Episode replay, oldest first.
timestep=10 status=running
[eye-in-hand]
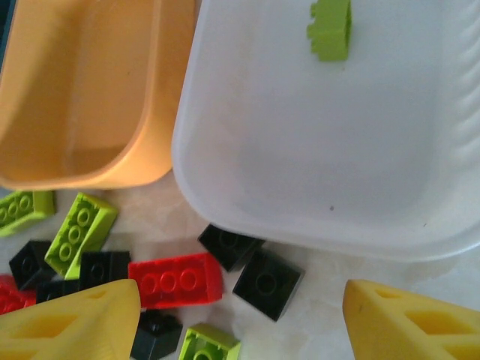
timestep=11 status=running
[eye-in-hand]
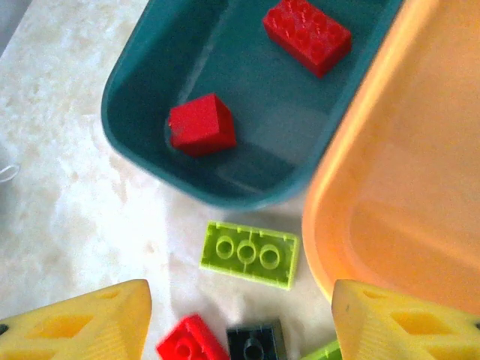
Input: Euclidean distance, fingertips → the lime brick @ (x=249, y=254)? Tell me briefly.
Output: 10.4 centimetres.
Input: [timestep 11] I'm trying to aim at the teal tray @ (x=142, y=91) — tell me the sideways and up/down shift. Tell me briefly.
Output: You'd go 7.6 centimetres left and 3.7 centimetres up.
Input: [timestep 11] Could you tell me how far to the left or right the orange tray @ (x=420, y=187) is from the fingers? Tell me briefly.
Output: Estimate: 11.1 centimetres right.
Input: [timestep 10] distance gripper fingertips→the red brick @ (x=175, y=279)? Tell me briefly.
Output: That's about 11.7 centimetres.
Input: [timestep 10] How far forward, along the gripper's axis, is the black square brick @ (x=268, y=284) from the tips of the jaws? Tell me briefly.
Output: 6.1 centimetres from the fingertips.
